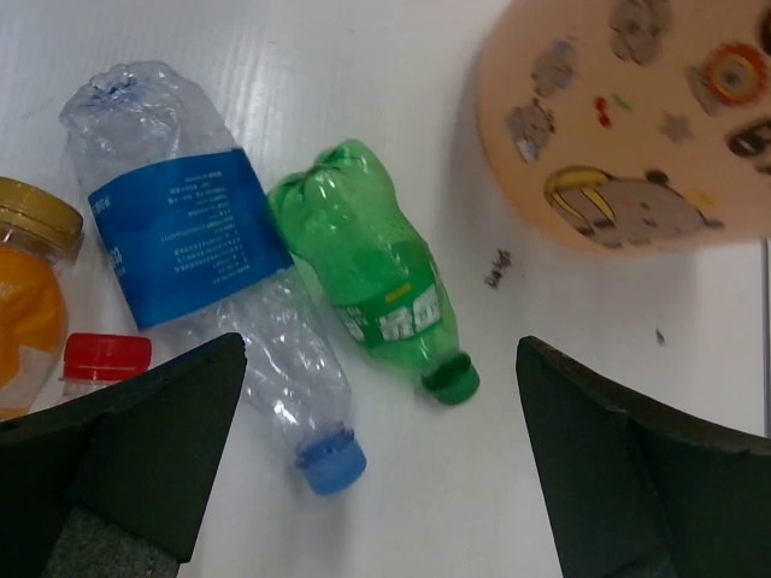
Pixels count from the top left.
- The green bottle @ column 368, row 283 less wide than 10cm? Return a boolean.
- True
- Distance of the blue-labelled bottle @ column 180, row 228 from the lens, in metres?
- About 0.196m
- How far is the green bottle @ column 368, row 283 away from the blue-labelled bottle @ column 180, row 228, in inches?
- About 3.3in
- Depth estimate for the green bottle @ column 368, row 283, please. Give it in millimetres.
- About 224mm
